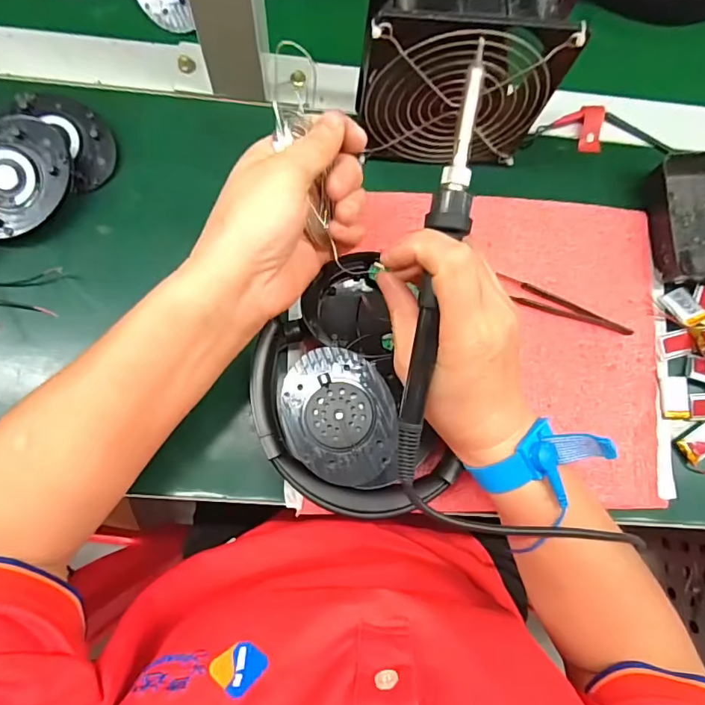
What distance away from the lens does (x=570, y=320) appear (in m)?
0.372

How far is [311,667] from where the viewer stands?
230mm

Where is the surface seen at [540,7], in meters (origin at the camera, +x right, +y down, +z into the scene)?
(0.108, -0.196, 0.305)

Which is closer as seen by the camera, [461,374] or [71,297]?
[461,374]

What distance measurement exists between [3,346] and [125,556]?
57.0 cm

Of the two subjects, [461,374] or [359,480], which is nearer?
[461,374]

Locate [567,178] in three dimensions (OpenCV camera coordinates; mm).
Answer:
(171, -137, 411)

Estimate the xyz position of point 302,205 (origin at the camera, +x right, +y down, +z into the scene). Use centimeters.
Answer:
(-2.5, -7.2, 25.6)

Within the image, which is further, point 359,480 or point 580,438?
point 359,480

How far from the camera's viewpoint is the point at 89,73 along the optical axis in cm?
39.0

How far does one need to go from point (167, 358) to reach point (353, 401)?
0.114 metres

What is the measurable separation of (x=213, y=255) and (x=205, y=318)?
1.23 inches

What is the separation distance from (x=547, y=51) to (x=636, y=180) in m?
0.160

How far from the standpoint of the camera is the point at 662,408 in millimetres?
366

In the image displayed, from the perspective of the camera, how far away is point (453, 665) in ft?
0.791

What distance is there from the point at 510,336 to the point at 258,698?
0.211 metres

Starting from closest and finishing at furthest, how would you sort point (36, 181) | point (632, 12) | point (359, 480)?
point (359, 480) → point (36, 181) → point (632, 12)

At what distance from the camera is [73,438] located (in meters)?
0.245

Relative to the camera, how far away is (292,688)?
0.216 meters

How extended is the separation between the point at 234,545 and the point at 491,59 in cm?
37.4

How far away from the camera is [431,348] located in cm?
25.4

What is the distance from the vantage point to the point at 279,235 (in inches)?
9.80

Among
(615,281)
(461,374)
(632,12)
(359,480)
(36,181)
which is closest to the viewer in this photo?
(461,374)
